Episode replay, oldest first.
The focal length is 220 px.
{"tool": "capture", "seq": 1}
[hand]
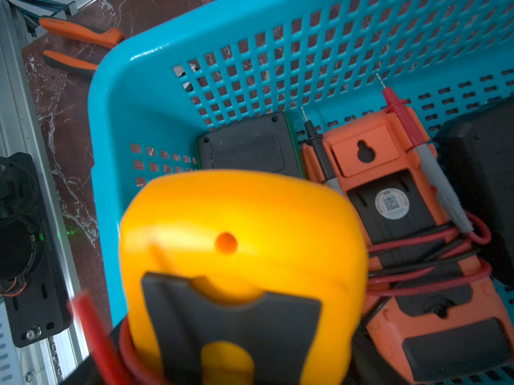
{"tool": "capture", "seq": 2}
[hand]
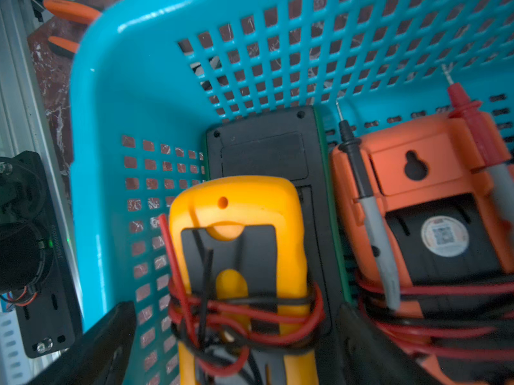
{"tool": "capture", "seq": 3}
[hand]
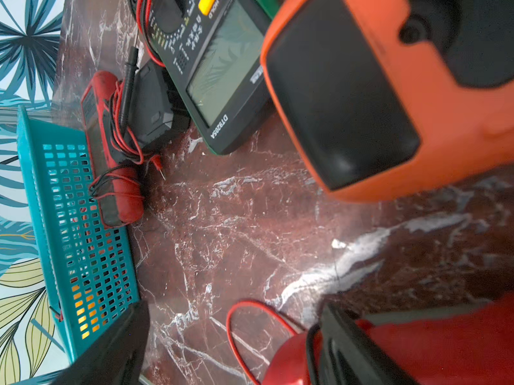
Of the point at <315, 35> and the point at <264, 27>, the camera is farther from the point at <264, 27>.
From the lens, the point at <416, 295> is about 118 mm away.
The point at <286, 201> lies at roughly 154 mm from the camera.
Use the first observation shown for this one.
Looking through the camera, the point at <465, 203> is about 168 mm away.
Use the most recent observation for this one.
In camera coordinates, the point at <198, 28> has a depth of 135 mm.
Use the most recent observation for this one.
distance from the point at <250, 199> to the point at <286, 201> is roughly 33 mm
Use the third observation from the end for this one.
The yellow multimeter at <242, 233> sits 46 mm from the camera.
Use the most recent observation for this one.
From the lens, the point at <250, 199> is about 174 mm away.
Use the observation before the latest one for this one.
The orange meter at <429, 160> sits 133 mm from the camera.
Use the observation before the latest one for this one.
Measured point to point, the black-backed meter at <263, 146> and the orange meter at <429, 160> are 94 mm apart.
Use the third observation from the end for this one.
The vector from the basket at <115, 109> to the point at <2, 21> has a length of 334 mm.
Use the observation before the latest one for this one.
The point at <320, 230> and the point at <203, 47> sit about 114 mm from each other.
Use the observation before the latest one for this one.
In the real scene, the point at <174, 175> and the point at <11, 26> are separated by 316 mm, point to point.
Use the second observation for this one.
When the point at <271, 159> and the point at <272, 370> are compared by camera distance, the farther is the point at <271, 159>.
